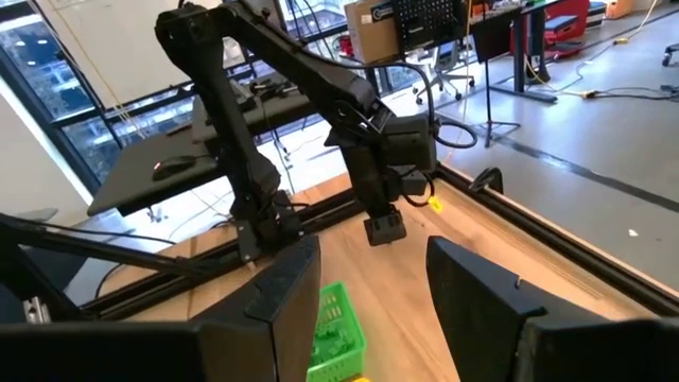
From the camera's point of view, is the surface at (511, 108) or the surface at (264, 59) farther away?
the surface at (511, 108)

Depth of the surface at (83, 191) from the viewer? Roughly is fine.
3.1 m

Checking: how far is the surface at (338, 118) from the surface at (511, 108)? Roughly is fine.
3.0 m

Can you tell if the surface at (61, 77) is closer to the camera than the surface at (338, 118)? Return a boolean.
false

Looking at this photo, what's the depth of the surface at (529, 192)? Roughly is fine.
2.0 m

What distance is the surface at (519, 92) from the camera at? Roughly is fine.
3.2 m

